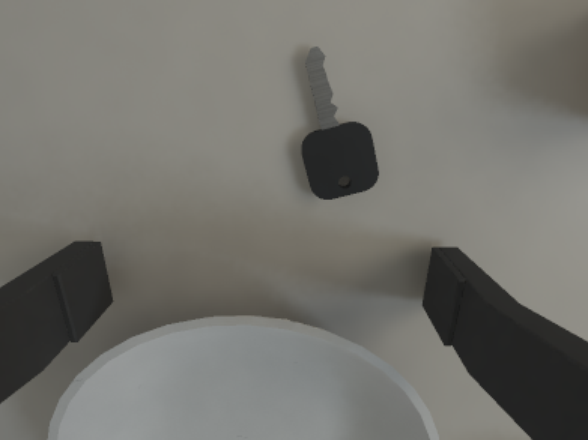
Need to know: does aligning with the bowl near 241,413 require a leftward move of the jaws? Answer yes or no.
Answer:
Yes
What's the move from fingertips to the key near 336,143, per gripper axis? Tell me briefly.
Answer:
Head 22 millimeters right, 45 millimeters up and 1 millimeter forward.
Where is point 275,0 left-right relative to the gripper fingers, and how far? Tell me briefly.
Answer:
Best guess: 5 millimeters right.
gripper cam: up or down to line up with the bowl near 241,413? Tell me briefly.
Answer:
Down in the wrist-cam view.
